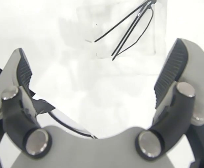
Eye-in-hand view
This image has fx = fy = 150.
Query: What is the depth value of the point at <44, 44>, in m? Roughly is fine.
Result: Depth: 0.22 m.
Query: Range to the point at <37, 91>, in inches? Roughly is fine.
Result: The depth is 11 in.
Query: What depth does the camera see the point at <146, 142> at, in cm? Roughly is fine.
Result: Roughly 6 cm from the viewpoint.
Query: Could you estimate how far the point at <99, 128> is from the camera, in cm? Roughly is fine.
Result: The camera is 32 cm from the point at <99, 128>.
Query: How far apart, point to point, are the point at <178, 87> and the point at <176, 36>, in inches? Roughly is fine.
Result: Approximately 5 in.
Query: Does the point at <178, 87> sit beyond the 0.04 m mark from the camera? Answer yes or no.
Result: Yes.
